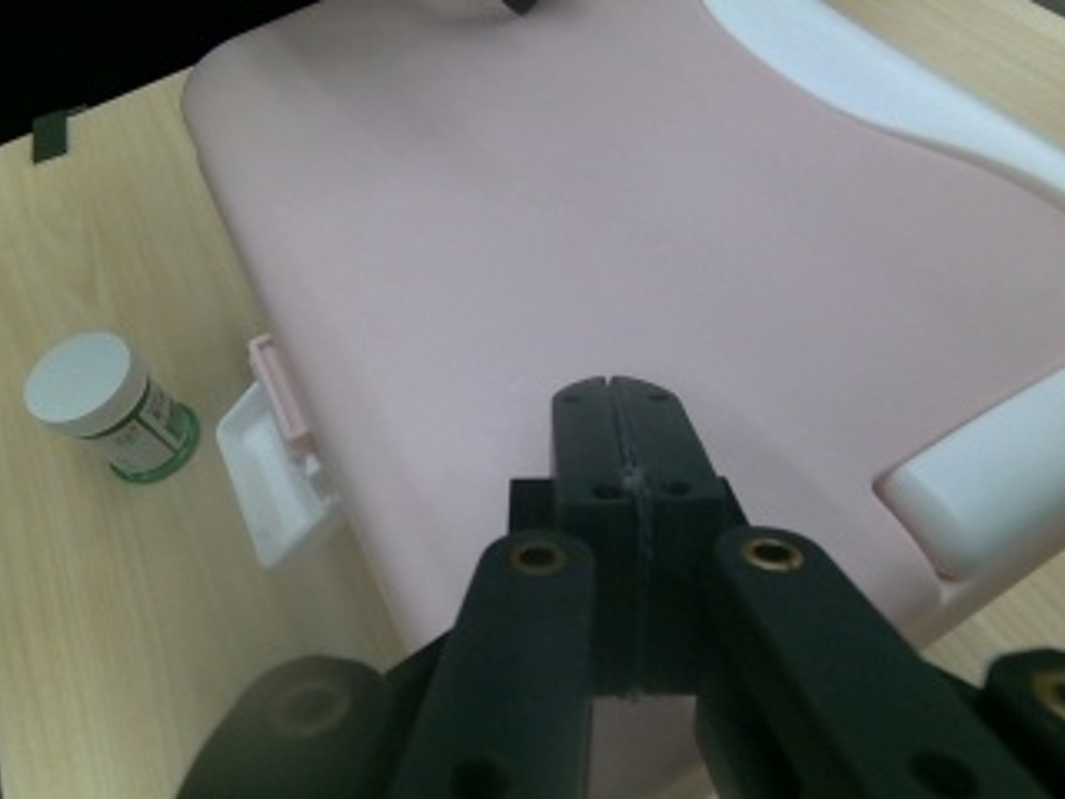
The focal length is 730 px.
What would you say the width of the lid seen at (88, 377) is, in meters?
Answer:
Approx. 0.038 meters
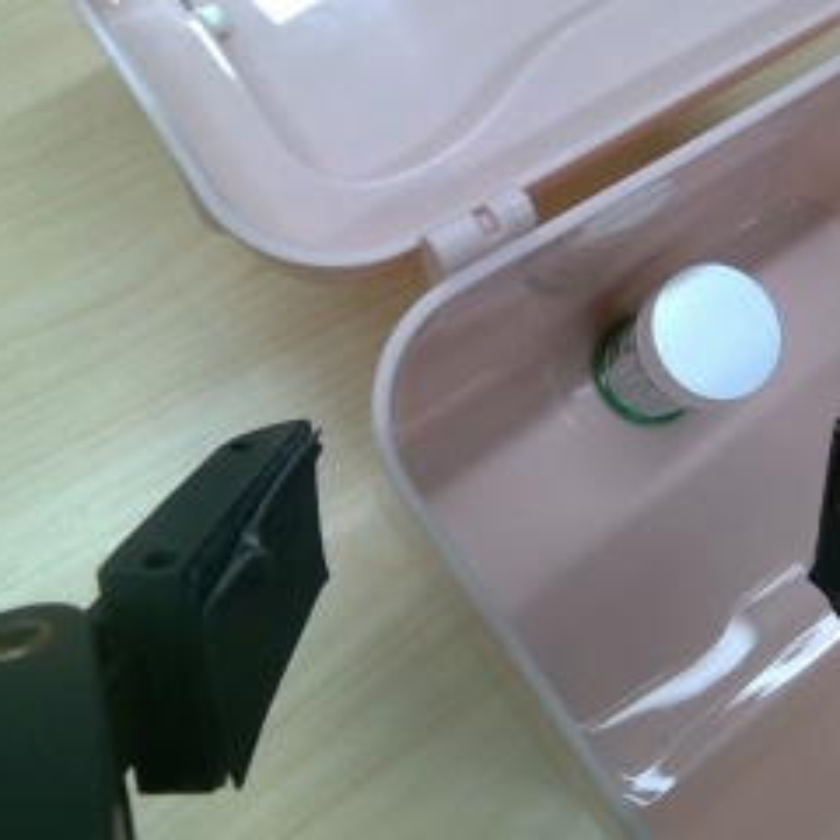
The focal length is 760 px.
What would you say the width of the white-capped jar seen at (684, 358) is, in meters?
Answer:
Approx. 0.035 meters
